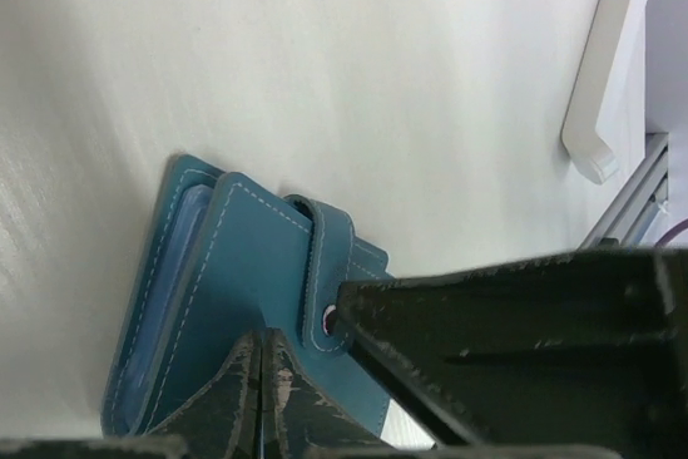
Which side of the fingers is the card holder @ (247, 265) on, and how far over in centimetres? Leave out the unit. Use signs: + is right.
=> -0.4
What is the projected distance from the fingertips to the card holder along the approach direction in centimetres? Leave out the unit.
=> 1.3
